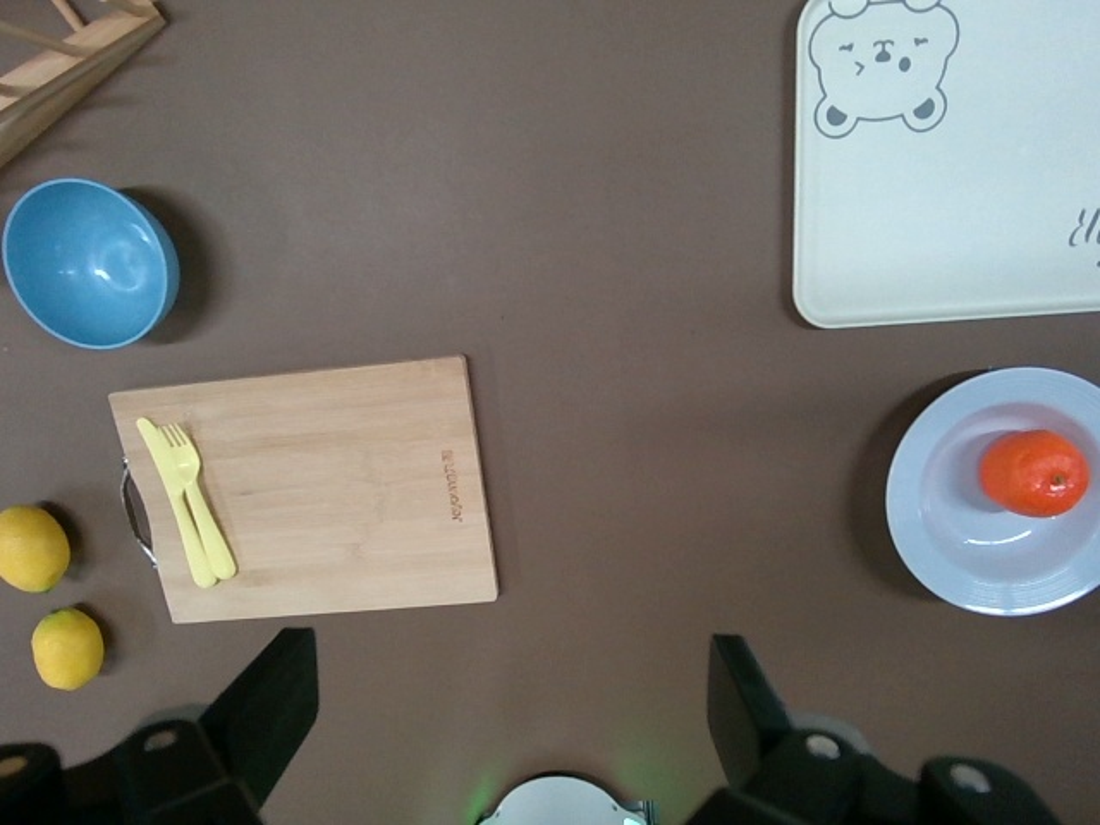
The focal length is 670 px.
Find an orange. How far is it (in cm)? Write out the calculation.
Location: (1033, 471)
Edge pixels: (1034, 430), (1034, 516)
Apparent span = 516 - 430 = 86 px
Real span ~ 7.4 cm
Depth = focal length * real span / apparent span = 670 * 7.4 / 86 = 57.7 cm
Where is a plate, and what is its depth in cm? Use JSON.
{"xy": [990, 559], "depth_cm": 62.1}
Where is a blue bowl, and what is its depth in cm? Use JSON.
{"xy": [90, 262], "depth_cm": 57.5}
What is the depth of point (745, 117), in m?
0.54
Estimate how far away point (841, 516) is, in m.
0.63
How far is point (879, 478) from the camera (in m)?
0.62
